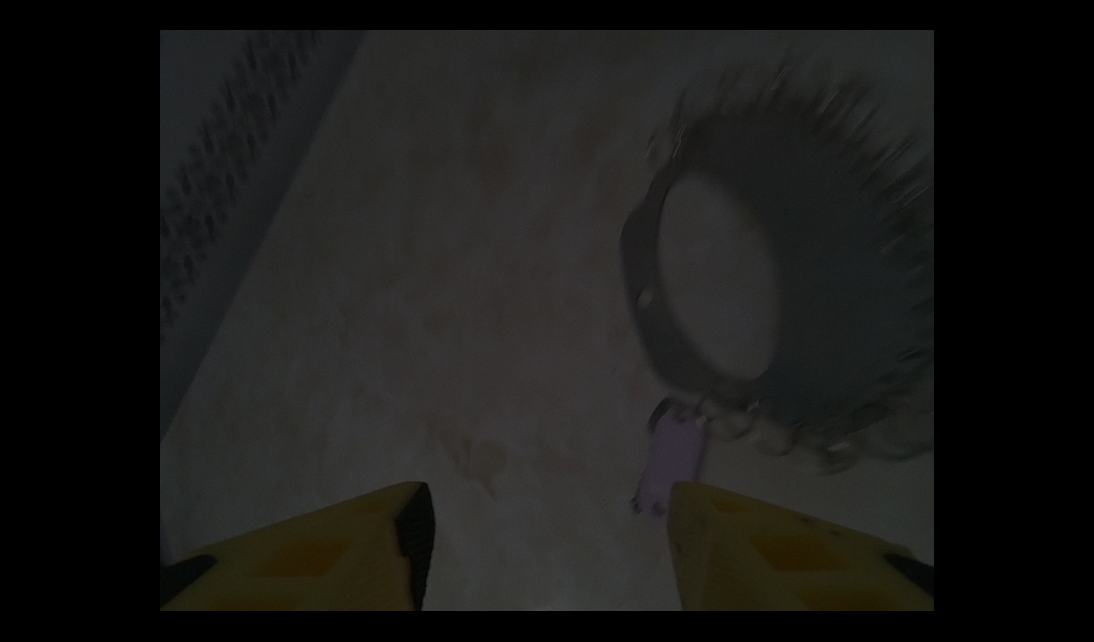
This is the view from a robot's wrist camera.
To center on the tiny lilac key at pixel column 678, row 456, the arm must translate right.
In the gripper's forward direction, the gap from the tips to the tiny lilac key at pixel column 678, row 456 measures 0.094 m.
